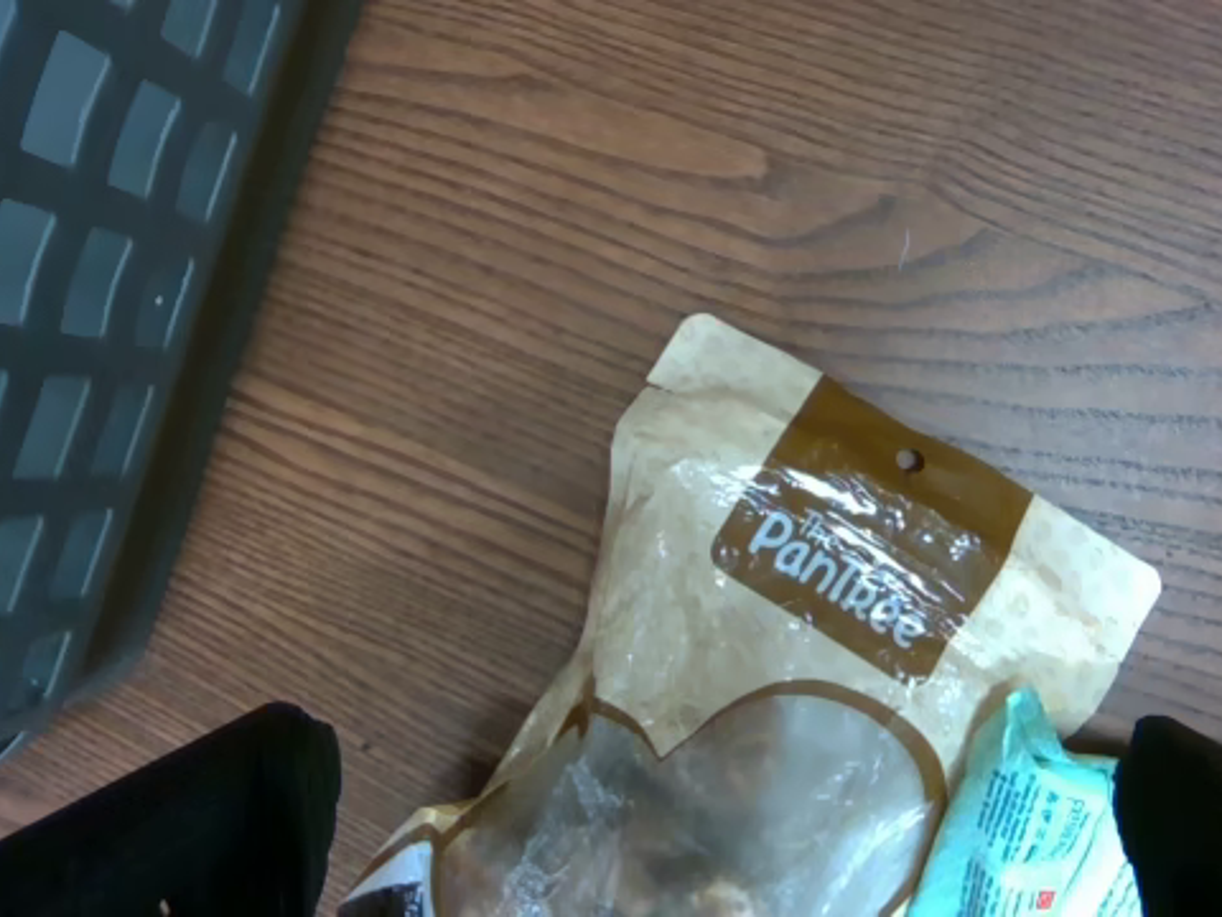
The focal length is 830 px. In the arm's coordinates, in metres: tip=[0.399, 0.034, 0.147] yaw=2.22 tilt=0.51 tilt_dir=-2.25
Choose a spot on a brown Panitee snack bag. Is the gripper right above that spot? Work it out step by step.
Brown Panitee snack bag: at (843, 587)
Where the gripper would land: (776, 606)
Gap right in the image: about 0.018 m
Gap up in the image: about 0.005 m
Image right, in the arm's axes = (cos(yaw), sin(yaw)) = (cos(2.22), sin(2.22)) = (-0.605, 0.797)
Image up, in the arm's axes = (-sin(yaw), cos(yaw)) = (-0.797, -0.605)
Move = gap right * image right + gap up * image up = 0.018 * (-0.605, 0.797) + 0.005 * (-0.797, -0.605) = (-0.015, 0.011) m
Goal = tip + move = (0.399, 0.034) + (-0.015, 0.011) = (0.384, 0.045) m
Length of the move = sqrt((-0.015)^2 + 0.011^2) = 0.019 m
Lined up (within 0.02 m)? 0.019 < 0.02, so yes
